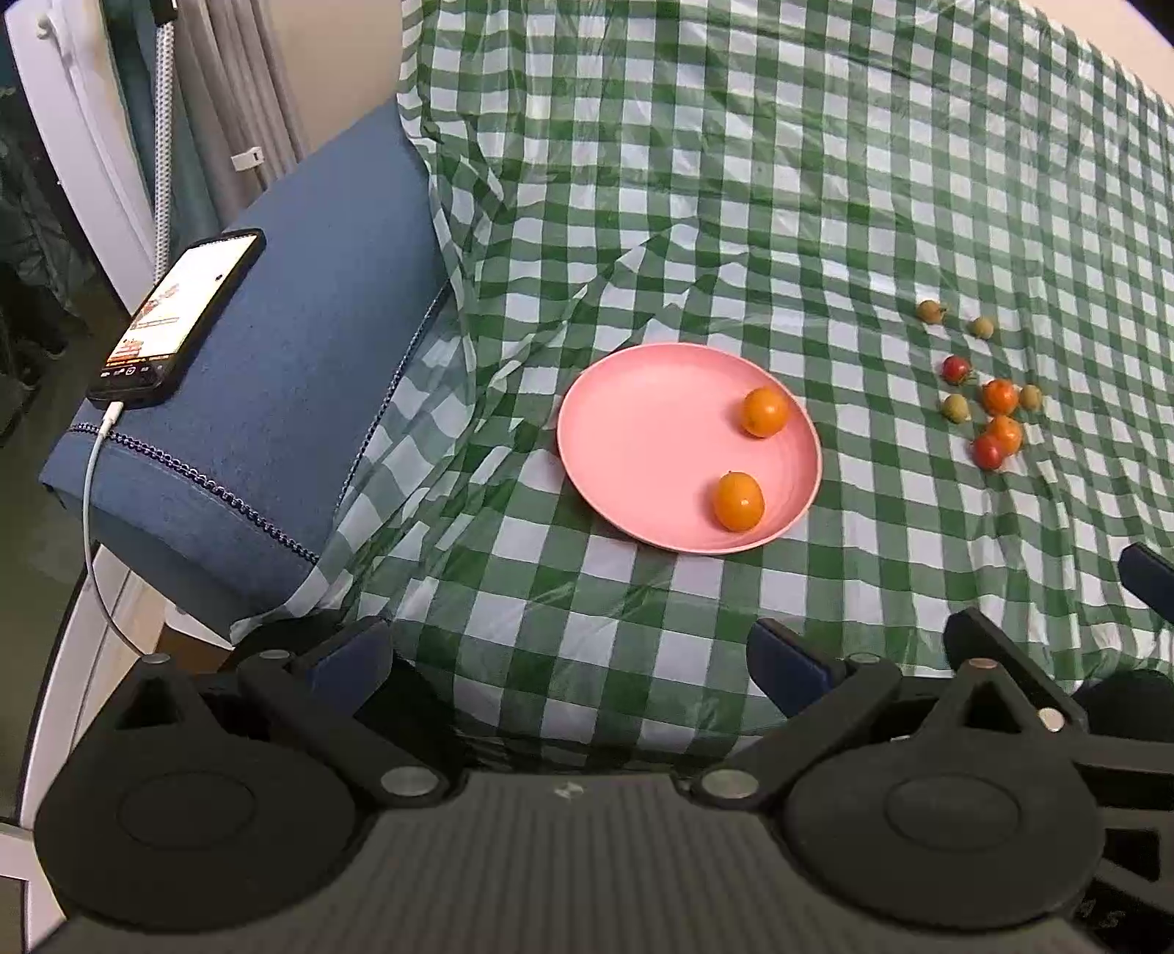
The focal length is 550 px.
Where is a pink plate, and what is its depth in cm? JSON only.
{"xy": [650, 432], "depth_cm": 41.4}
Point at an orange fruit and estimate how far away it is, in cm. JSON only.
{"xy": [739, 505], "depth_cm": 35.4}
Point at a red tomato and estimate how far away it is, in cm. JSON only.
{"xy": [988, 455], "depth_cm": 38.3}
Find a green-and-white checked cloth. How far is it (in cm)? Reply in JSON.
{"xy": [760, 180], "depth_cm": 54.3}
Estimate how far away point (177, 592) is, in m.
0.28
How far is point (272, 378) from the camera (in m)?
0.28
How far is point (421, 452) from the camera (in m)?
0.38
